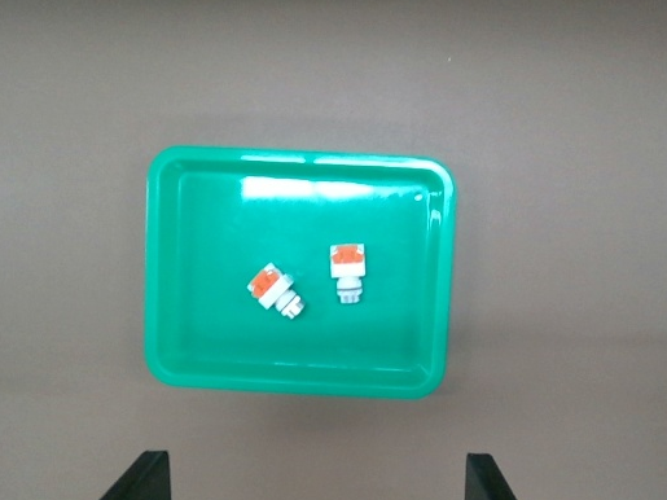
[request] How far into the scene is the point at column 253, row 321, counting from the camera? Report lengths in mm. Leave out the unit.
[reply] 578
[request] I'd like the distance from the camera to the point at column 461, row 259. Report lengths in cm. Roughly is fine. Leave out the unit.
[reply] 56
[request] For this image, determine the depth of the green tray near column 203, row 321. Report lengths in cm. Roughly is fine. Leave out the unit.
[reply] 58
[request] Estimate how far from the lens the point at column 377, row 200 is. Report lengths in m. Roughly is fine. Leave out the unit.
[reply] 0.57
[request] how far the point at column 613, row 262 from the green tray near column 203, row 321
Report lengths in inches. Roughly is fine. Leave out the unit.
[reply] 19
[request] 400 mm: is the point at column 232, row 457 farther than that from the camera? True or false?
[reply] True
